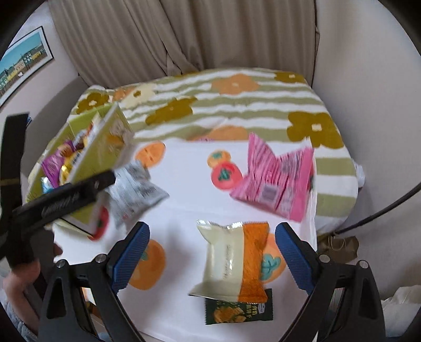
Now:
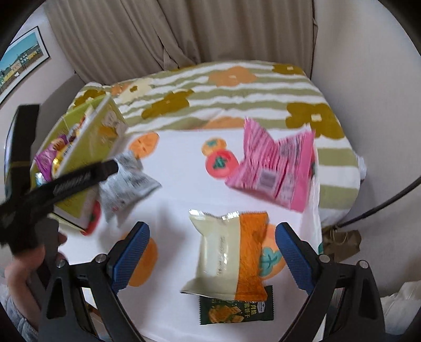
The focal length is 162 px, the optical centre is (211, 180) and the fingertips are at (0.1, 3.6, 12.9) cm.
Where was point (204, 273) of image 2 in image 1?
[210, 278]
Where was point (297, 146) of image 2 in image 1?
[297, 162]
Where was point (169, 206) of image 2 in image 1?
[177, 215]
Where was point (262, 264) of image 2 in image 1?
[263, 269]
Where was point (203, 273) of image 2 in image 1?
[210, 277]
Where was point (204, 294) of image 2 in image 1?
[210, 296]
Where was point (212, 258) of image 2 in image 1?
[218, 264]
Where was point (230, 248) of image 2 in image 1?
[235, 255]
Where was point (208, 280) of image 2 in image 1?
[214, 284]
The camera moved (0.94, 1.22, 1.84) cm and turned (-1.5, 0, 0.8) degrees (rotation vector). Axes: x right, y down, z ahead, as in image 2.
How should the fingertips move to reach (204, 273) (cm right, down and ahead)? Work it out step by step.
In image 1: (210, 278)
Lens distortion: too large to triangulate
Depth by eye ≈ 15.6 cm
Right of the camera ≈ -0.8 cm
Down from the camera ≈ 10.2 cm
From the fingertips = (right, down, depth) - fingertips = (-0.8, 10.2, 15.6) - (0.1, 3.6, 12.9) = (-0.9, 6.6, 2.7) cm
Between the fingers? no
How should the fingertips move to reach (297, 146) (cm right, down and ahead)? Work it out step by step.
In image 1: (297, 162)
Lens distortion: too large to triangulate
Depth by eye ≈ 18.9 cm
Right of the camera ≈ 11.4 cm
Down from the camera ≈ -4.5 cm
From the fingertips = (right, down, depth) - fingertips = (11.4, -4.5, 18.9) - (0.1, 3.6, 12.9) = (11.3, -8.1, 6.0) cm
Between the fingers? no
